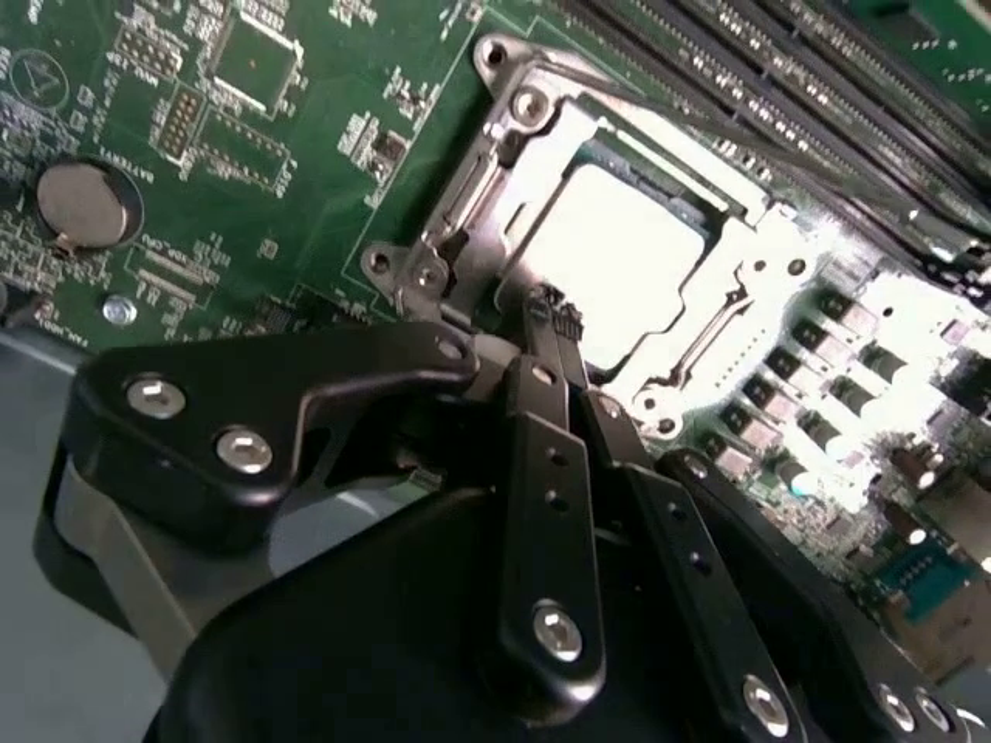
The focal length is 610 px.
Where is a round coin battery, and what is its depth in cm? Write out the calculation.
Pixel: (87, 206)
Endpoints: (34, 207), (140, 200)
Apparent size = √((140 − 34)² + (207 − 200)²) = 106 px
Real size ≈ 2.4 cm
Distance from the camera = focal length × real size ÷ apparent size = 610 × 2.4 ÷ 106 = 13.8 cm
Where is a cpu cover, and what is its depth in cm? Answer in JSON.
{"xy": [744, 263], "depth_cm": 15.6}
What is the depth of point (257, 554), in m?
0.072
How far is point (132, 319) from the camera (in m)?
0.161
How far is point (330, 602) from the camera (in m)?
0.063
